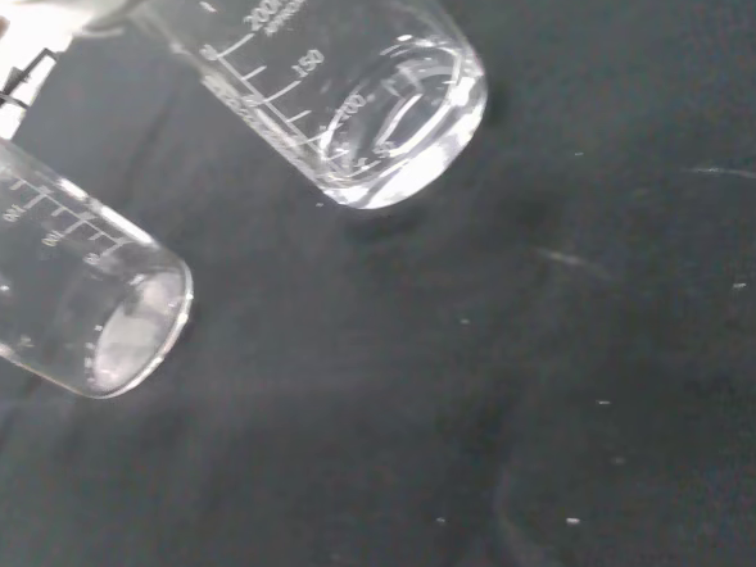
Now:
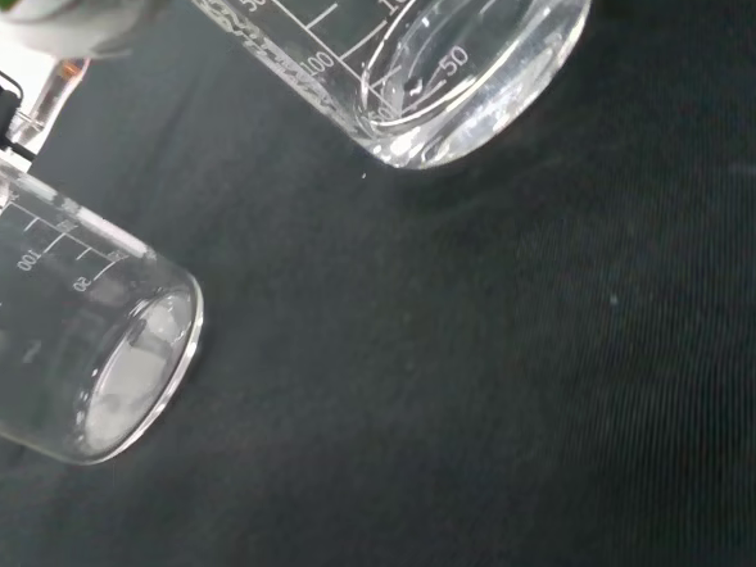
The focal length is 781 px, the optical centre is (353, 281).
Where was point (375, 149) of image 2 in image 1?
[329, 192]
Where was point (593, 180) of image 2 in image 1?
[465, 241]
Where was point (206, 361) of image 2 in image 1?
[195, 328]
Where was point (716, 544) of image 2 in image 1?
[490, 462]
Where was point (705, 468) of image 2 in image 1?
[492, 422]
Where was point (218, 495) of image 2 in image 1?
[204, 426]
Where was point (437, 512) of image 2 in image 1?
[349, 441]
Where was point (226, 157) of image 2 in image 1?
[211, 162]
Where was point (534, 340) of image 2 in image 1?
[417, 341]
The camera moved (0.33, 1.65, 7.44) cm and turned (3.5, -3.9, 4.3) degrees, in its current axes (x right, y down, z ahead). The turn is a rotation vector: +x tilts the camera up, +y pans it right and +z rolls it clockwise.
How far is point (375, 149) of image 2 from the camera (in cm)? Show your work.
Same point in image 1: (329, 192)
Lens distortion: small
Corrected for the turn = (329, 192) rotated by (-3.5, 3.9, -4.3) degrees = (377, 240)
Disparity in y = 240 - 149 = 91 px
Pixels from centre = 240 - 281 = -41 px
Depth = (focal length * move down - pixels from centre * move ahead) / disparity = (781 * 1.65 - (-41) * 7.44) / 91 = (1288.65 - (-305.04)) / 91 = 1593.69 / 91 = 17.5 cm
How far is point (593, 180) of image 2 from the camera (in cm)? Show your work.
Same point in image 1: (465, 241)
Lens distortion: small
Corrected for the turn = (465, 241) rotated by (-3.5, 3.9, -4.3) degrees = (518, 278)
Disparity in y = 278 - 180 = 98 px
Pixels from centre = 278 - 281 = -3 px
Depth = (focal length * move down - pixels from centre * move ahead) / disparity = (781 * 1.65 - (-3) * 7.44) / 98 = (1288.65 - (-22.32)) / 98 = 1310.97 / 98 = 13.4 cm
